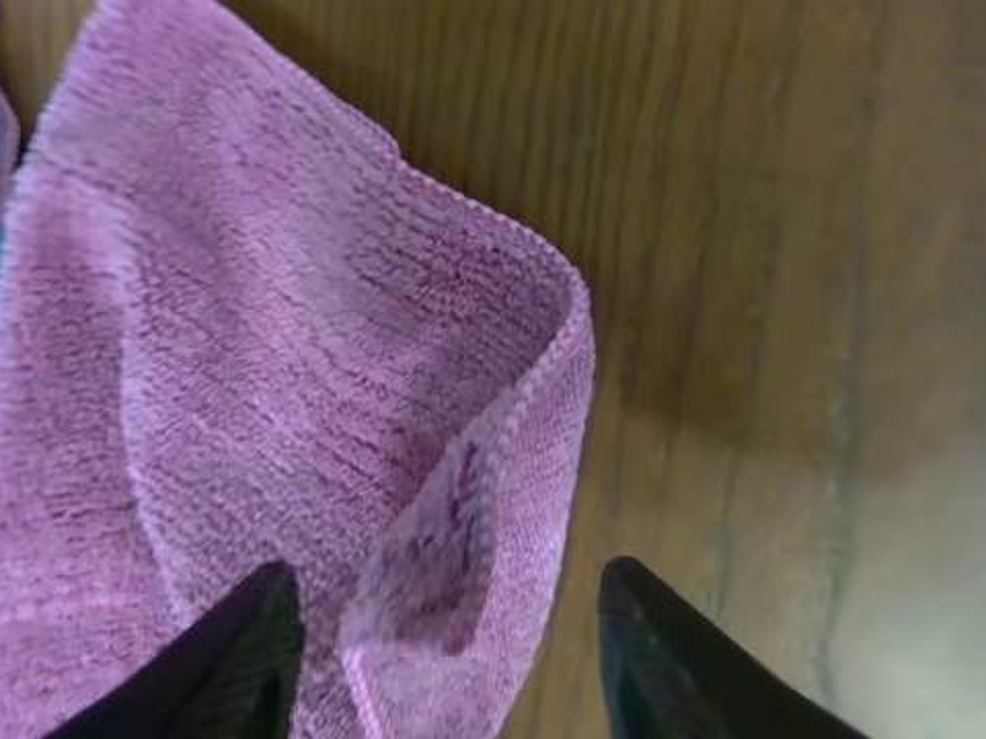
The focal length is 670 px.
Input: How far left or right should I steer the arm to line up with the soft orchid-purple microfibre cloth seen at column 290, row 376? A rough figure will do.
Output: I'd say 3 centimetres left.
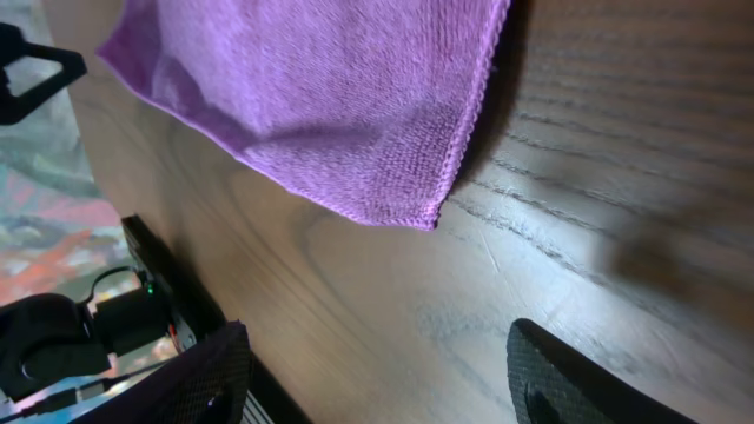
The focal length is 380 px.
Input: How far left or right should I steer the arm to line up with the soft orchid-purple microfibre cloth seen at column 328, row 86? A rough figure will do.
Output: I'd say 2 centimetres left.
